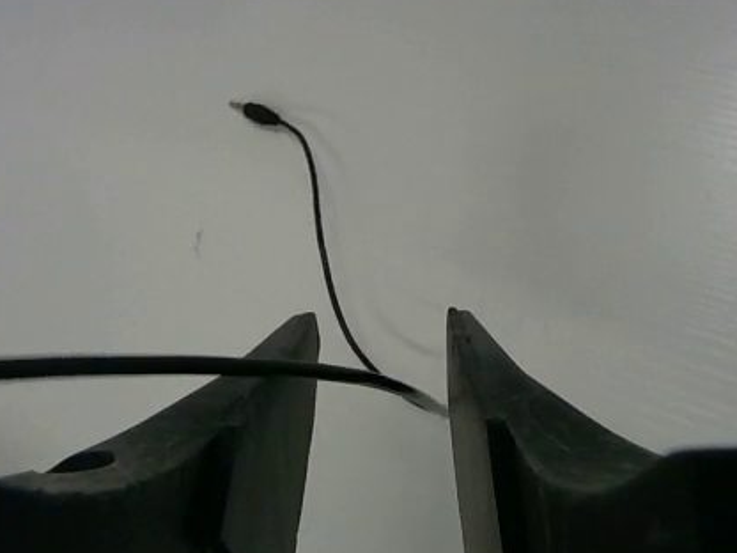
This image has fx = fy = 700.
The point at (257,303) is how far from the camera (inches)? Answer: 12
distance from the point at (257,303) to the point at (496,491) (inches)? Answer: 10
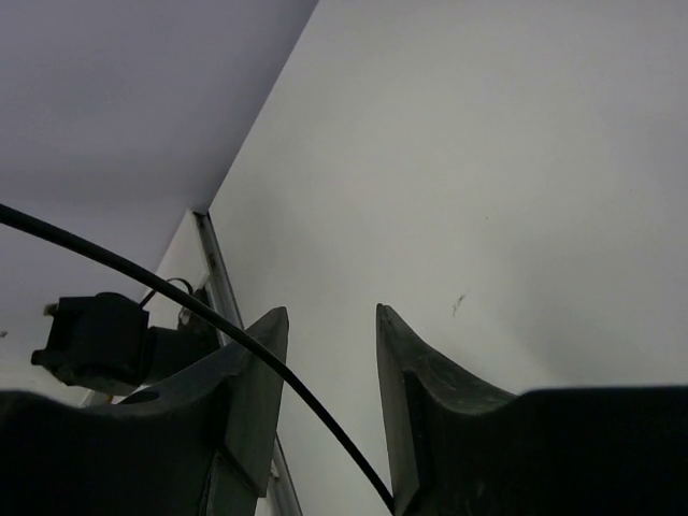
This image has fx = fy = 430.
The point at (111,245) is how far from the camera (inches)? Answer: 26
distance from the point at (299,135) to the point at (111,245) (inches)? Answer: 16
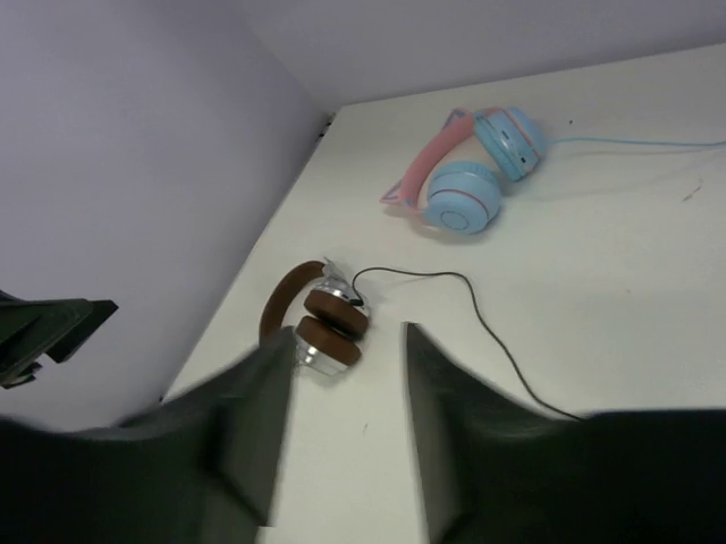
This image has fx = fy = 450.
The point at (521,351) is how far from the camera (inches)? Answer: 16
distance from the point at (598,363) to the point at (429,449) (inches)? Answer: 13
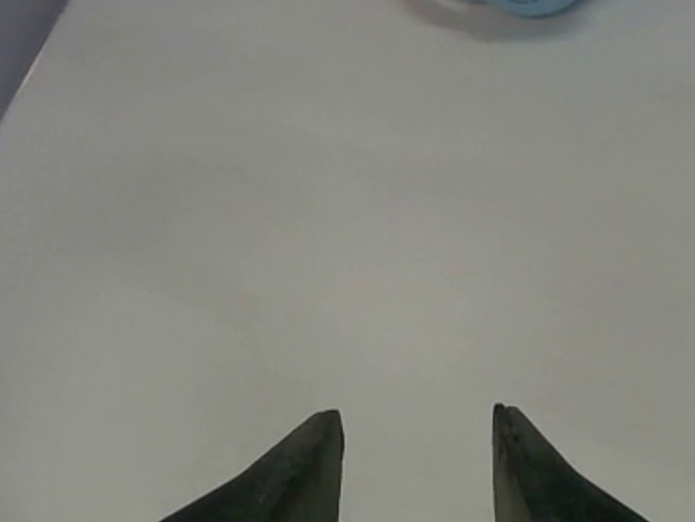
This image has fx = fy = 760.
The point at (520,328) is how far from the camera (inches)? Answer: 14
distance from the point at (272,64) to the point at (149,220) (inches)? Answer: 5
